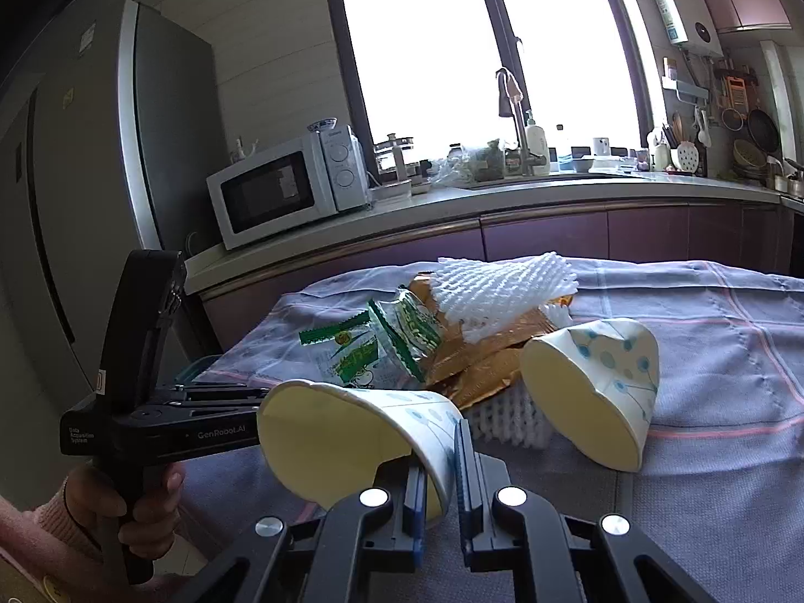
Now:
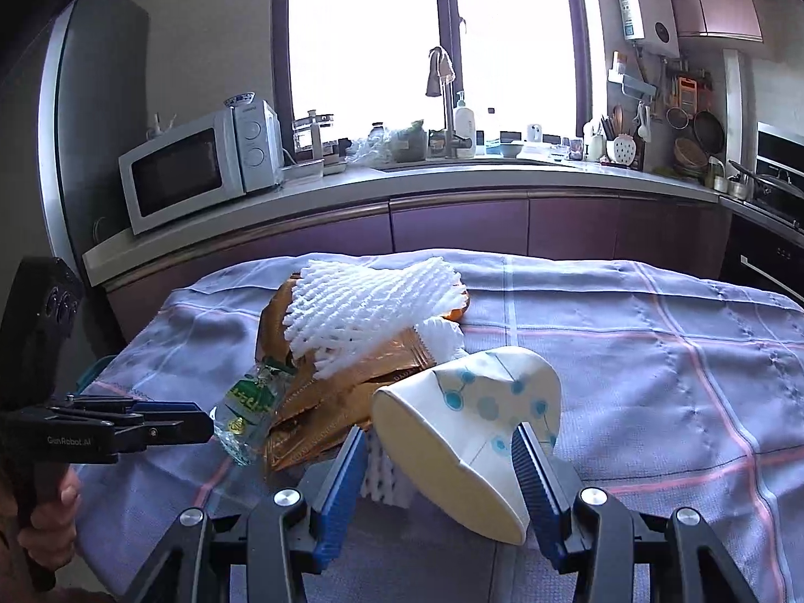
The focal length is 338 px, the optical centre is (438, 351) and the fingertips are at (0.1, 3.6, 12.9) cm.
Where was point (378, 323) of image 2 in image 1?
[515, 300]
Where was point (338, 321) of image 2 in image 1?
[483, 297]
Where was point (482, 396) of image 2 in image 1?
[603, 351]
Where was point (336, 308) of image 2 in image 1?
[479, 288]
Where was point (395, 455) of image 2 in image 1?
[538, 398]
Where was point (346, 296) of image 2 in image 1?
[484, 280]
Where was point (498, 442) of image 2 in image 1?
[618, 384]
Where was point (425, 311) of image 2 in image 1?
[548, 293]
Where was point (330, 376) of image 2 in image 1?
[478, 341]
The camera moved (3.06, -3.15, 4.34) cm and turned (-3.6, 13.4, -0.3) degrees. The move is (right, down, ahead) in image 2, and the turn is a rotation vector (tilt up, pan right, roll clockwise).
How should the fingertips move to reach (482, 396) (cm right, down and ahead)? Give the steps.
Same point in image 1: (603, 351)
Lens distortion: small
Corrected for the turn = (603, 351) rotated by (3.6, -13.4, 0.3) degrees = (514, 331)
Parallax in y = 331 − 396 = -65 px
Pixels from centre = 331 − 351 = -20 px
Depth = (focal length × move down − pixels from centre × move ahead) / parallax = (338 × (-3.15) − (-20) × 4.34) / (-65) = (-1064.7 − (-86.8)) / (-65) = -977.9 / (-65) = 15.0 cm
Right of the camera = (x − centre x) × depth / focal length = (482 − 438) × 15.0 / 338 = 2.0 cm
Down from the camera = (y − centre y) × depth / focal length = (396 − 351) × 15.0 / 338 = 2.0 cm
From the fingertips = (right, down, depth) − fingertips = (2.0, 2.0, 15.0) − (0.1, 3.6, 12.9) = (1.9, -1.6, 2.1) cm
Between the fingers? no
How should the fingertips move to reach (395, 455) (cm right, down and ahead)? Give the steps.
Same point in image 1: (538, 398)
Lens distortion: small
Corrected for the turn = (538, 398) rotated by (3.6, -13.4, 0.3) degrees = (456, 375)
Parallax in y = 375 − 455 = -80 px
Pixels from centre = 375 − 351 = 24 px
Depth = (focal length × move down − pixels from centre × move ahead) / parallax = (338 × (-3.15) − 24 × 4.34) / (-80) = (-1064.7 − 104.16) / (-80) = -1168.86 / (-80) = 14.6 cm
Right of the camera ≈ -1.9 cm
Down from the camera ≈ 4.7 cm
From the fingertips = (right, down, depth) − fingertips = (-1.9, 4.7, 14.6) − (0.1, 3.6, 12.9) = (-2.0, 1.1, 1.7) cm
Between the fingers? maybe
